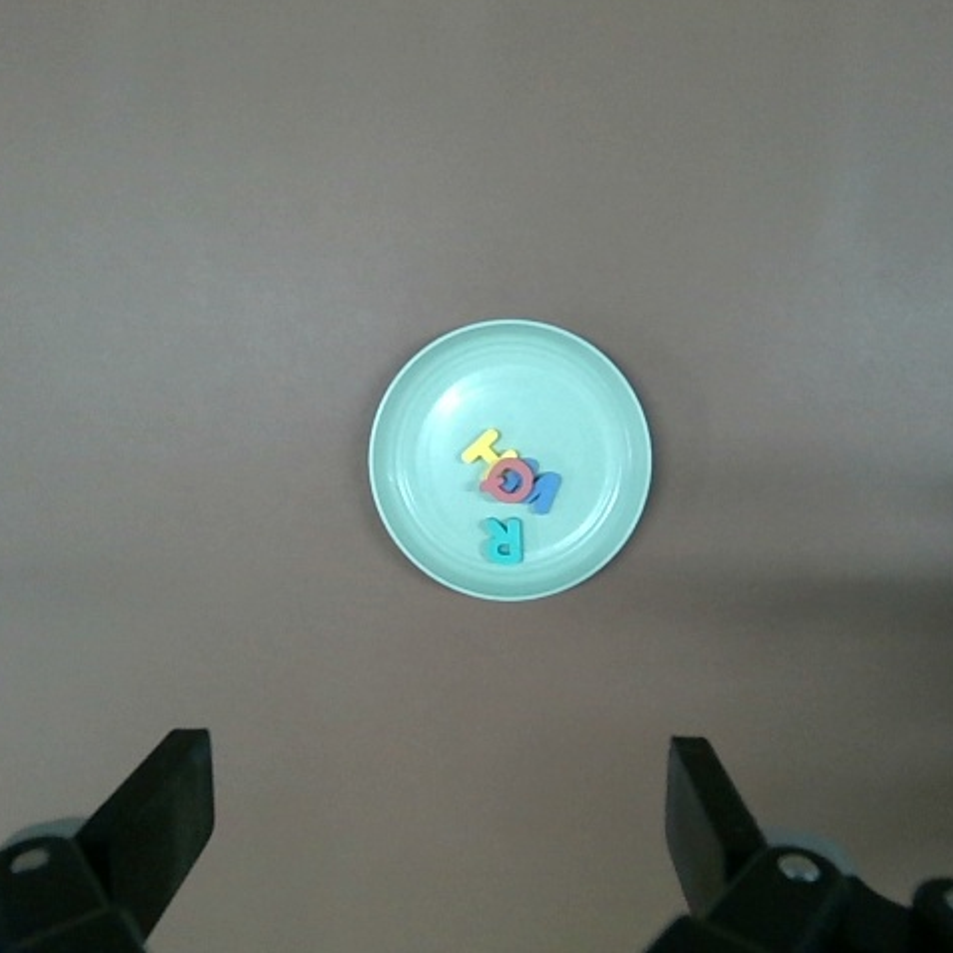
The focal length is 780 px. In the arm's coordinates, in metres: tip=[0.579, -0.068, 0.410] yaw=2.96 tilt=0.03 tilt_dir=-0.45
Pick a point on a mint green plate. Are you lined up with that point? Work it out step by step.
Mint green plate: at (520, 378)
Spot straight below the gripper: (490, 522)
Offset right in the image: about 0.024 m
Offset up in the image: about 0.104 m
Image right, in the arm's axes = (cos(yaw), sin(yaw)) = (cos(2.96), sin(2.96)) = (-0.984, 0.181)
Image up, in the arm's axes = (-sin(yaw), cos(yaw)) = (-0.181, -0.984)
Move = offset right * image right + offset up * image up = 0.024 * (-0.984, 0.181) + 0.104 * (-0.181, -0.984) = (-0.042, -0.098) m
Goal = tip + move = (0.579, -0.068) + (-0.042, -0.098) = (0.537, -0.166) m
Length of the move = sqrt((-0.042)^2 + (-0.098)^2) = 0.107 m
Lined up (within 0.02 m)? 0.107 >= 0.02, so no
